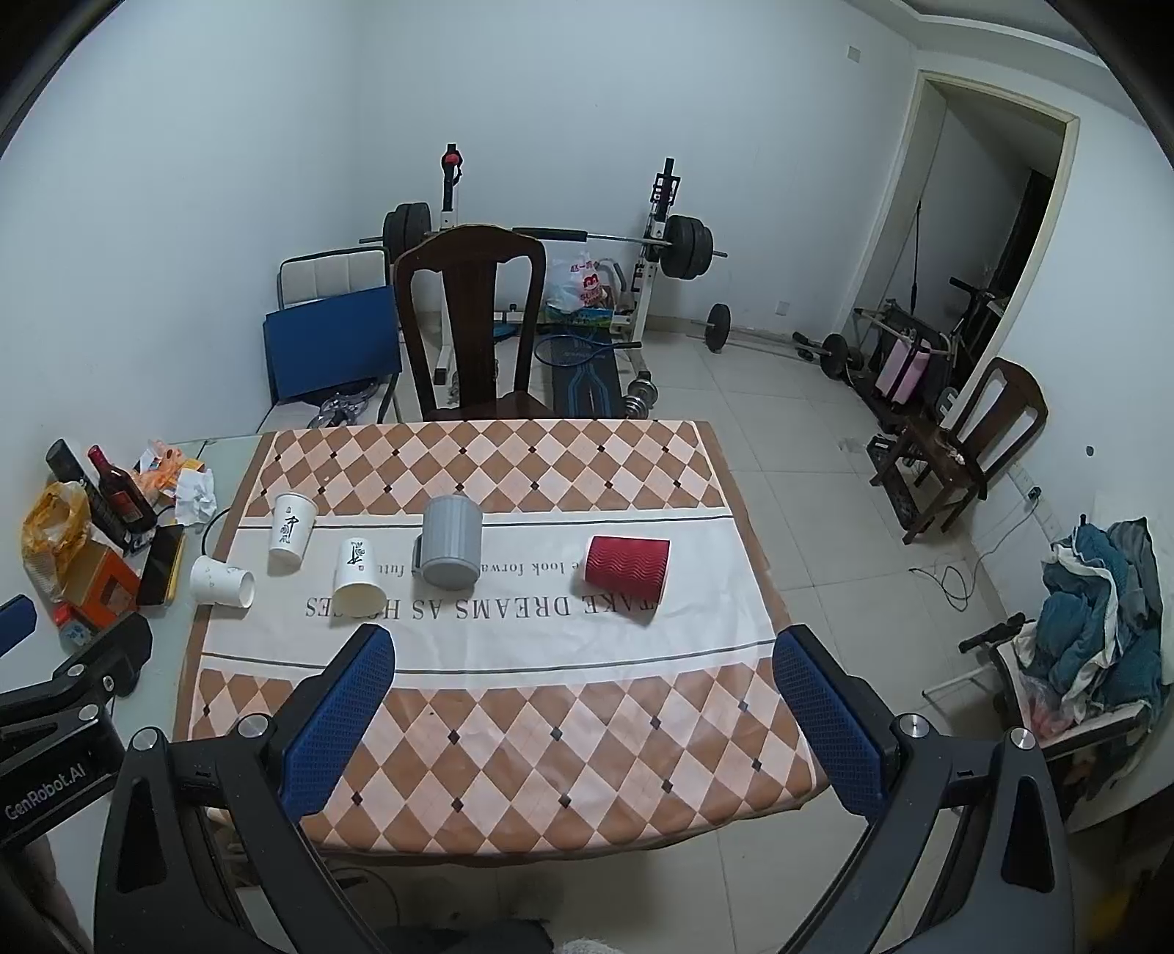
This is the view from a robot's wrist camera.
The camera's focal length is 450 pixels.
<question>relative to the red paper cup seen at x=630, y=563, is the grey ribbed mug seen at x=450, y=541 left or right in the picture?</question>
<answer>Left.</answer>
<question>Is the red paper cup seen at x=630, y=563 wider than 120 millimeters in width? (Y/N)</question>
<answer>N.</answer>
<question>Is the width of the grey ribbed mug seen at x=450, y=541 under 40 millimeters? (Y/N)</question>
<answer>N.</answer>
